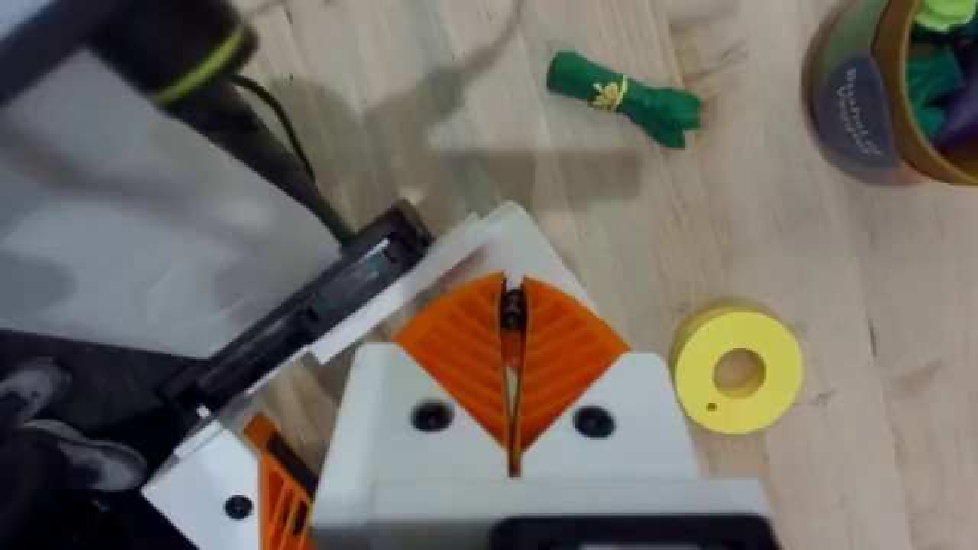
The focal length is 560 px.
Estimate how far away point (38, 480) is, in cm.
105.0
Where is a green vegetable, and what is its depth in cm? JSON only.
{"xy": [627, 95], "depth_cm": 34.2}
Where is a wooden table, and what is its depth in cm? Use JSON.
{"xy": [795, 229], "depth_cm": 38.3}
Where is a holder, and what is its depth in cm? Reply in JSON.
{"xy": [460, 252], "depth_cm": 18.4}
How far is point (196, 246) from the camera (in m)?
0.134
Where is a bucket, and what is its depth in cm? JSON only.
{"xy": [864, 113], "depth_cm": 30.7}
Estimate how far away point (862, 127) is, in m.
0.315
